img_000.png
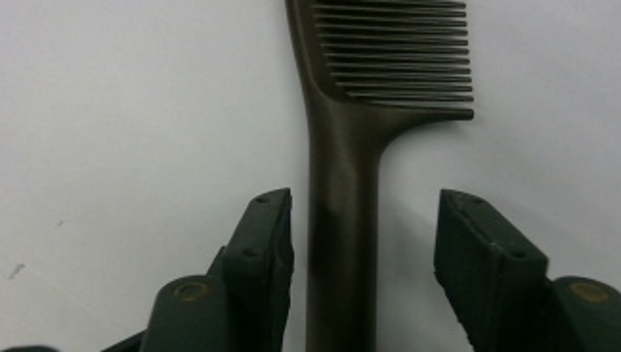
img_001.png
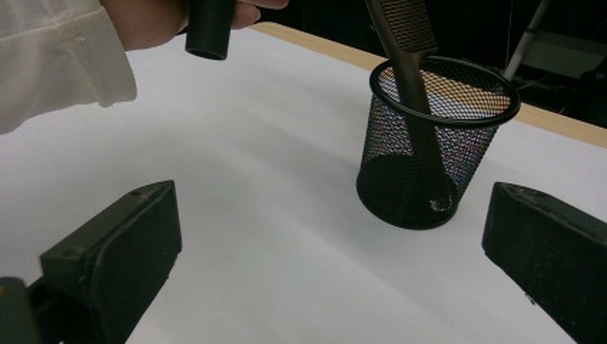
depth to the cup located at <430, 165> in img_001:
19 cm
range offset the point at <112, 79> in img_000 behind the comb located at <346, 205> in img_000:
3 cm
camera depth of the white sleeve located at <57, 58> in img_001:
15 cm
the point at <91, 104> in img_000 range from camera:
13 cm
